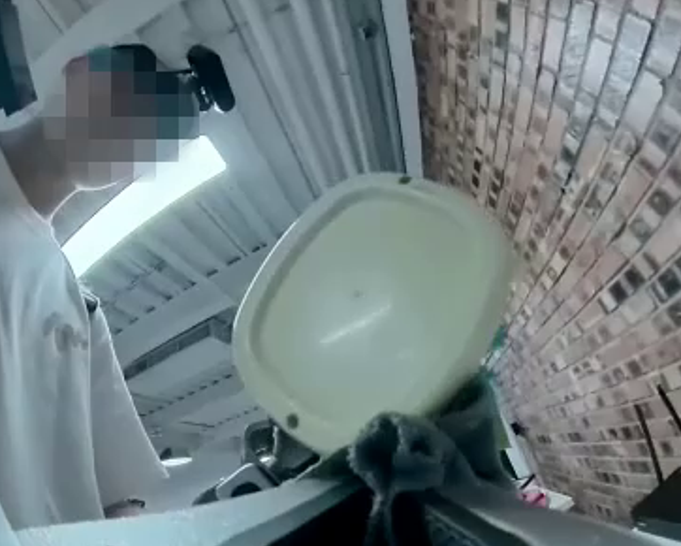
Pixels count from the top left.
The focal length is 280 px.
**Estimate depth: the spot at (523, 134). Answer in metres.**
About 0.660 metres.

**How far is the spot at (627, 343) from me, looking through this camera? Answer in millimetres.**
It's 475 millimetres away.

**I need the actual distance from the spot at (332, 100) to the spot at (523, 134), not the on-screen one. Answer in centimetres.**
~96.7 centimetres

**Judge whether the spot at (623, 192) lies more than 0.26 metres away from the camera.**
yes

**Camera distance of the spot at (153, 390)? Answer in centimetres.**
Maybe 295.9 centimetres.

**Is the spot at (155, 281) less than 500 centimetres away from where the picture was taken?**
yes

